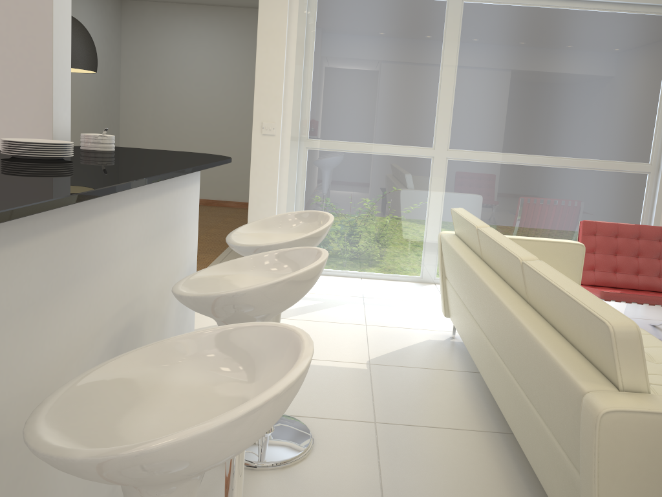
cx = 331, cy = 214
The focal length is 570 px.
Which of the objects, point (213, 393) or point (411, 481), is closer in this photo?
point (213, 393)

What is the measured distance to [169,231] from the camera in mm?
2052

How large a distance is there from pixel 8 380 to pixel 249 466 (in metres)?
1.42

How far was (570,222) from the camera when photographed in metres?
5.33

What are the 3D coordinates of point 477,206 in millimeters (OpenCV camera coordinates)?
(1365, -74, 5336)

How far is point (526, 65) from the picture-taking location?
5143 millimetres

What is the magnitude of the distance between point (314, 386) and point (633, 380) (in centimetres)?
187

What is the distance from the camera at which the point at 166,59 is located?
30.2ft

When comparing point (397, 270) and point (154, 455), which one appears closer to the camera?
point (154, 455)

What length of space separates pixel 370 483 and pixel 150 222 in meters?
1.34

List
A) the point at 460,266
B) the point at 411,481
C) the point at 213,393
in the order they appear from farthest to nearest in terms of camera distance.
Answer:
the point at 460,266 > the point at 411,481 > the point at 213,393

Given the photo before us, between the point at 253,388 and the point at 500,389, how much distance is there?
1839 millimetres

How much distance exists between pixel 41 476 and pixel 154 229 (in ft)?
2.72

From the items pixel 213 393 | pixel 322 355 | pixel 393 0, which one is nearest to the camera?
pixel 213 393

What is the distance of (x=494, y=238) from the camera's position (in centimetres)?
270

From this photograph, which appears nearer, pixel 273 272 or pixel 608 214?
pixel 273 272

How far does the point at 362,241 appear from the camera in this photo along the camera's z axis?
541 centimetres

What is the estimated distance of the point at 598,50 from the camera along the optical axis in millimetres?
5107

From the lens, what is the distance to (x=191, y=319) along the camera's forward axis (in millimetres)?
2474

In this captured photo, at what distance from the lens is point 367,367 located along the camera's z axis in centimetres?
339

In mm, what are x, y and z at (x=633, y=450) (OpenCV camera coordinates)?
(752, 585, 1420)

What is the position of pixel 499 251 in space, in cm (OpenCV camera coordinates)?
(77, 17, 261)

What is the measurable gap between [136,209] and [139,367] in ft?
2.41
